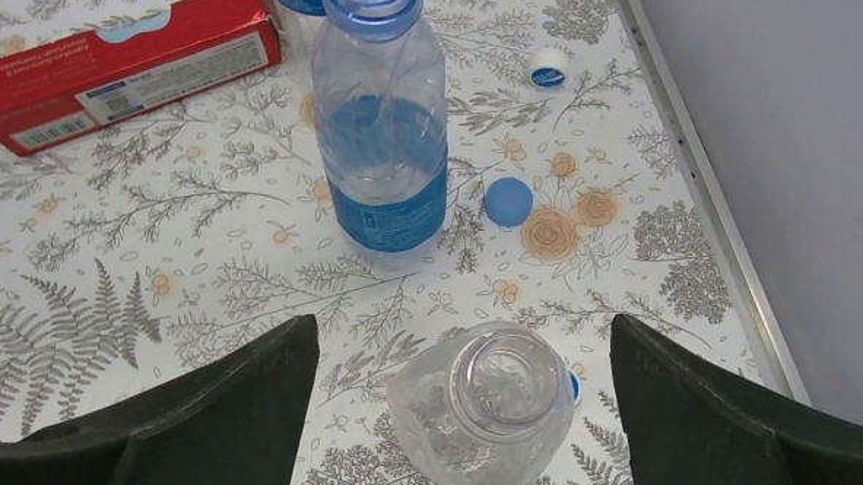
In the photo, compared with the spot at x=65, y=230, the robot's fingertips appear lower.
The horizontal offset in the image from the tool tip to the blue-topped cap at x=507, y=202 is 1 inch right.
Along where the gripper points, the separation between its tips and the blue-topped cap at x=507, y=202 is 8 inches.
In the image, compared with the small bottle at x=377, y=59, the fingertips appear lower.
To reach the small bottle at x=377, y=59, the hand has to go left.
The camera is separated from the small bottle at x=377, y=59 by 8 inches.
